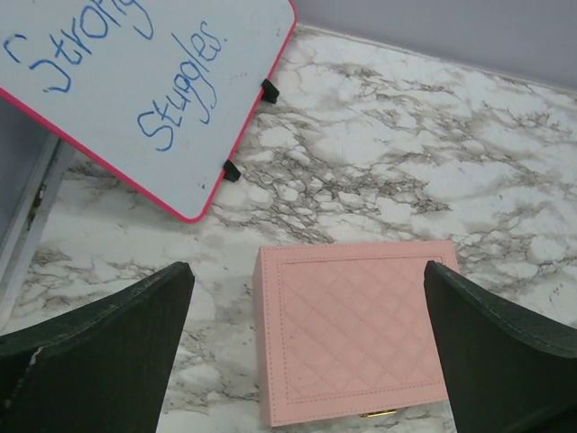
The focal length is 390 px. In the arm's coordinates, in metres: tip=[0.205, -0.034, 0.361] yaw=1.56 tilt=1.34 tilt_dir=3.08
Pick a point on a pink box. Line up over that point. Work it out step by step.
Pink box: at (345, 338)
Where the gripper would land: (250, 368)
Gap right in the image ≈ 0.087 m
Gap up in the image ≈ 0.020 m
Image right, in the arm's axes = (cos(yaw), sin(yaw)) = (cos(1.56), sin(1.56)) = (0.011, 1.000)
Image up, in the arm's axes = (-sin(yaw), cos(yaw)) = (-1.000, 0.011)
Move = gap right × image right + gap up × image up = 0.087 × (0.011, 1.000) + 0.020 × (-1.000, 0.011) = (-0.019, 0.087) m
New position = tip + move = (0.205, -0.034) + (-0.019, 0.087) = (0.186, 0.053) m
Length of the move = √((-0.019)² + 0.087²) = 0.089 m
Lined up before the move (within 0.02 m)? 0.089 ≥ 0.02, so no
